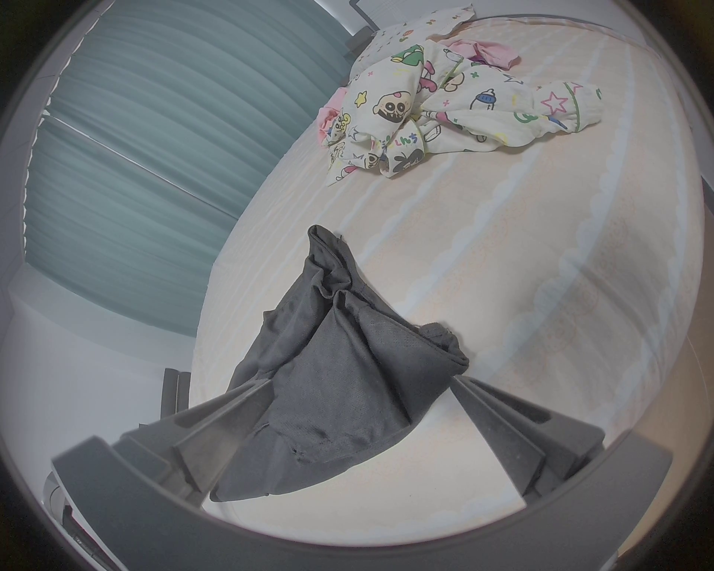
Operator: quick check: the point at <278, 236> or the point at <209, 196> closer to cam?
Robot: The point at <278, 236>.
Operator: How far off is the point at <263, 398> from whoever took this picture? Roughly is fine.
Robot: Approximately 8 centimeters.
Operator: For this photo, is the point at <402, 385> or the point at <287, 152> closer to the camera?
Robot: The point at <402, 385>.
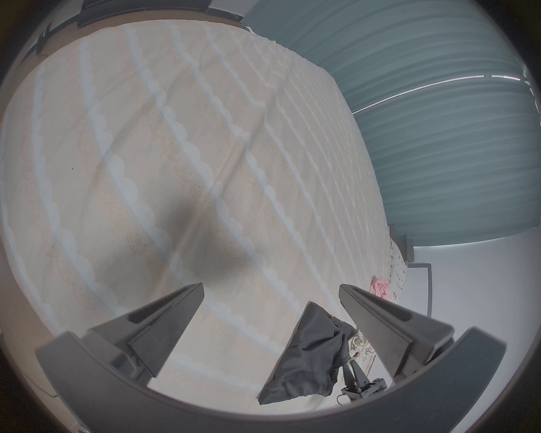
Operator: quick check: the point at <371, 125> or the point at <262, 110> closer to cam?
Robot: The point at <262, 110>.
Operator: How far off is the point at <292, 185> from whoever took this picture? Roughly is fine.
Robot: Approximately 25 centimeters.
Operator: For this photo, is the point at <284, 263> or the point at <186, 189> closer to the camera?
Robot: The point at <186, 189>.
